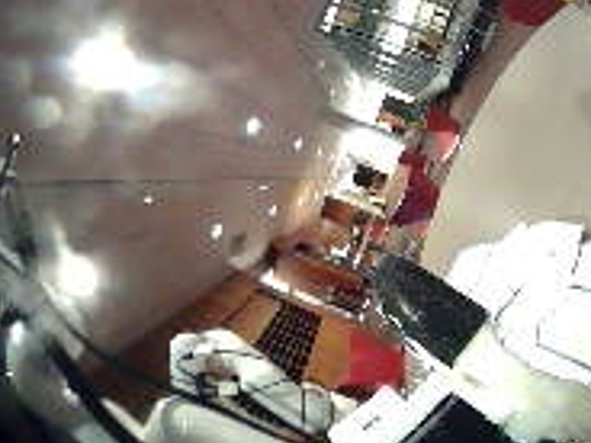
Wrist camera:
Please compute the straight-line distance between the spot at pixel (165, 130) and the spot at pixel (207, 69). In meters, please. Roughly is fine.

0.78 m.

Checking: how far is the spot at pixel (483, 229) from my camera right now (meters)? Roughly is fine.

0.41 m.

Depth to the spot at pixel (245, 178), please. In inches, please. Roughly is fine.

162 in.

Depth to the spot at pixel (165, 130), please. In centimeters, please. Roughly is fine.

235 cm.

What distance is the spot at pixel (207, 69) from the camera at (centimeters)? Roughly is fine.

235 cm.

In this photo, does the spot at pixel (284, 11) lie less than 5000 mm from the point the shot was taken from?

Yes.

